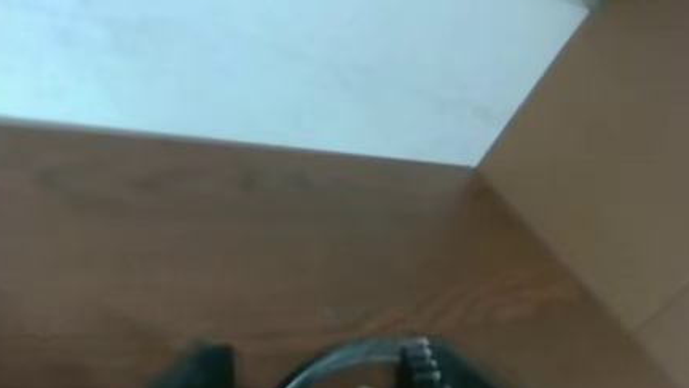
### From the camera's point of view, is the point at (646, 39) or the point at (203, 288) farther away? Answer in a sentence.
Between the point at (203, 288) and the point at (646, 39), the greater distance from the camera belongs to the point at (646, 39).

### Measure how far the point at (279, 339) and the point at (203, 288) are from each other. Answer in a sentence.
Measured in 3D, the distance from the point at (279, 339) to the point at (203, 288) is 9.1 cm.

### Depth comparison between the point at (657, 321) and the point at (24, 144): which is farther? Answer in a sentence.
Of the point at (657, 321) and the point at (24, 144), the one farther from the camera is the point at (657, 321).

### between the point at (279, 339) and the point at (490, 72) which is further from camera
Answer in a sentence.
As for the point at (279, 339) and the point at (490, 72), the farther away is the point at (490, 72).

### What distance is the point at (173, 58) from the camera at? Answer in a sentence.
The camera's distance to the point at (173, 58) comes out to 61.3 cm.

